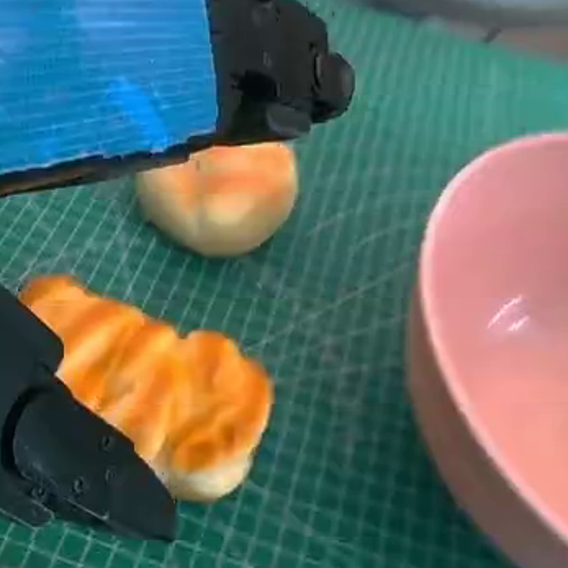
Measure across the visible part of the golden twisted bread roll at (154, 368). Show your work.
Actual size ≈ 10.4 cm
Edge pixels: (62, 277), (250, 462)
Size in pixels = √((250 - 62)² + (462 - 277)²) = 264 px
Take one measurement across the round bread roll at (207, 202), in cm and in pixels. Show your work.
Actual size ≈ 7.9 cm
Edge pixels: (142, 208), (297, 195)
Size in pixels = √((297 - 142)² + (208 - 195)²) = 156 px
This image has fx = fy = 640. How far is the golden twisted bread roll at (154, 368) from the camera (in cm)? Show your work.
Distance from the camera = focal length × actual size / size in pixels = 640 × 10.4 / 264 = 25.2 cm
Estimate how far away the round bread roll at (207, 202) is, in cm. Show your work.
Distance from the camera = focal length × actual size / size in pixels = 640 × 7.9 / 156 = 32.4 cm
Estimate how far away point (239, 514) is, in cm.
25.2
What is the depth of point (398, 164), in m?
0.387
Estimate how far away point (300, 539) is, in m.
0.249
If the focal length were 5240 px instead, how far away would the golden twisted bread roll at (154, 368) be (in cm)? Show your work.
Distance from the camera = focal length × actual size / size in pixels = 5240 × 10.4 / 264 = 206.4 cm
